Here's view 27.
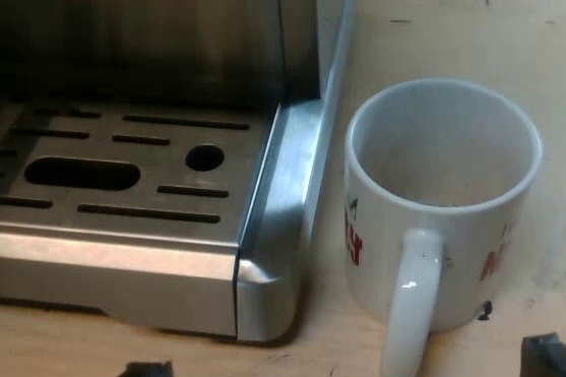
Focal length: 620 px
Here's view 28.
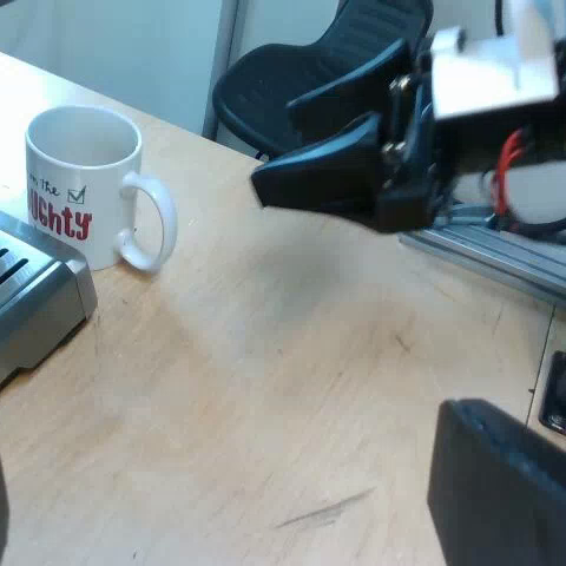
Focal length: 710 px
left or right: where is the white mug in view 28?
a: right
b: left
b

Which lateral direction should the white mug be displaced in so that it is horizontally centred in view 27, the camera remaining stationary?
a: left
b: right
a

